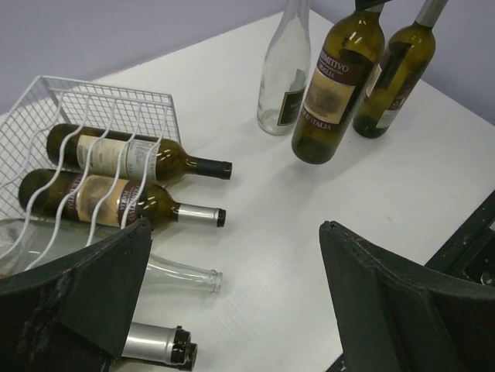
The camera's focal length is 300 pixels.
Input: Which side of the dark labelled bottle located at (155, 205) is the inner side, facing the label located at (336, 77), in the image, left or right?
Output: right
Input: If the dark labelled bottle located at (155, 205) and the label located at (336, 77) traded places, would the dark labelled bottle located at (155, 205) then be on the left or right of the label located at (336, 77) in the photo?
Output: right
